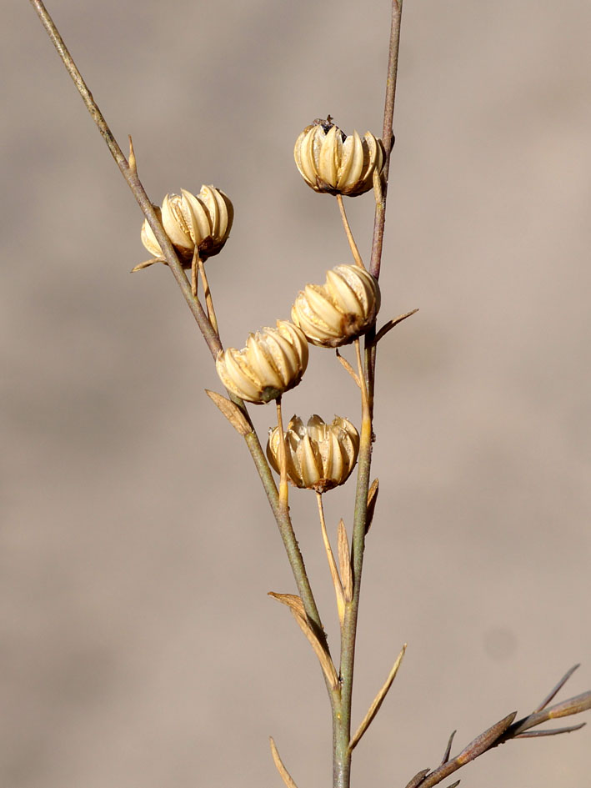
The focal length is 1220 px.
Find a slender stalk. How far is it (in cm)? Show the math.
Pixel: (368, 438)
Opposite edges: (338, 782), (397, 0)
Size in pixels = sqrt((397 - 338)^2 + (782 - 0)^2) = 784 px
Physical size: about 5.1 cm
Distance from the camera = focal length * physical size / size in pixels = 1220 * 5.1 / 784 = 7.9 cm
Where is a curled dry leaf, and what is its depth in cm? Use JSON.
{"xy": [309, 634], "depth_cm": 7.9}
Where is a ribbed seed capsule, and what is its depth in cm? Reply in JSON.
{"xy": [317, 452], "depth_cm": 8.1}
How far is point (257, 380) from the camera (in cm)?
7.7
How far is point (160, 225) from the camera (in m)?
0.082
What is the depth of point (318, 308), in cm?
7.8
